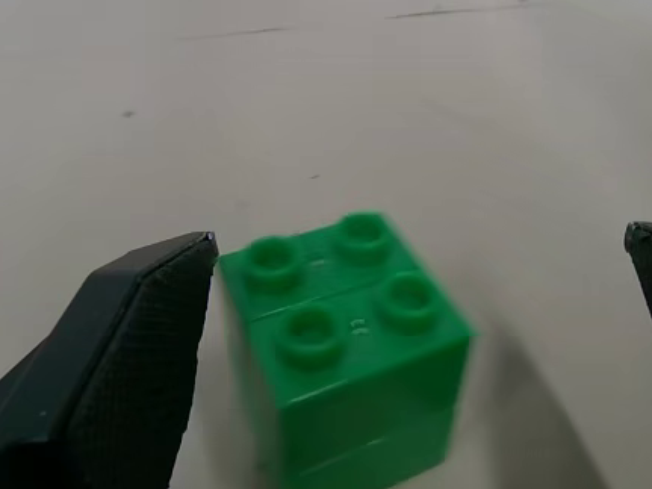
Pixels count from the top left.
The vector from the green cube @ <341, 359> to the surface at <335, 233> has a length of 1.1 inches.
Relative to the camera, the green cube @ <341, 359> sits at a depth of 3.7 inches.
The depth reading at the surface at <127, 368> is 2.7 inches.
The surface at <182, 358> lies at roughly 3.6 inches from the camera.
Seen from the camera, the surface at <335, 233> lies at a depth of 4.5 inches.
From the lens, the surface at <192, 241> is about 4.1 inches away.
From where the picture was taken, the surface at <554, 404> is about 4.8 inches away.
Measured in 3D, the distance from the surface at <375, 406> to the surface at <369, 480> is 0.8 inches.
